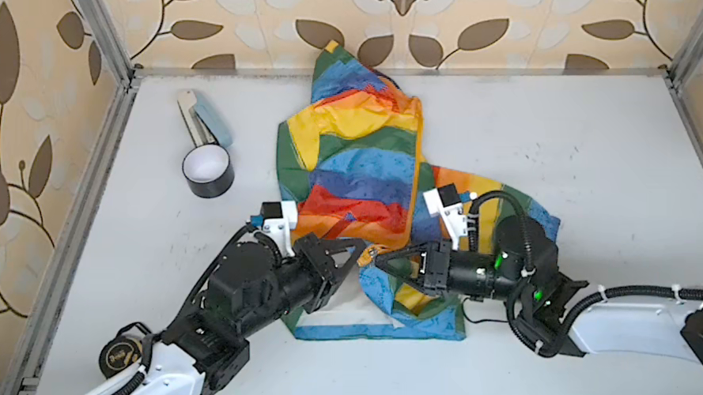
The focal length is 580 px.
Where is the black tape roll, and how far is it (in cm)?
(207, 169), 107.7 cm
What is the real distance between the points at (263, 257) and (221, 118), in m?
0.571
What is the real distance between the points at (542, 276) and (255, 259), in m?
0.326
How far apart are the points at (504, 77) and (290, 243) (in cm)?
68.1
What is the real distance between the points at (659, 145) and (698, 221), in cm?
17.0
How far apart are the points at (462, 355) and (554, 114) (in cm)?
56.6
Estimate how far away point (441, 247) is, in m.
0.726
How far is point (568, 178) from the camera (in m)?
1.068
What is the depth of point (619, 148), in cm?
111.5
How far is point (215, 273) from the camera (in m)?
0.615
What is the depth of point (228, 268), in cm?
62.0
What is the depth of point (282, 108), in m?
1.175
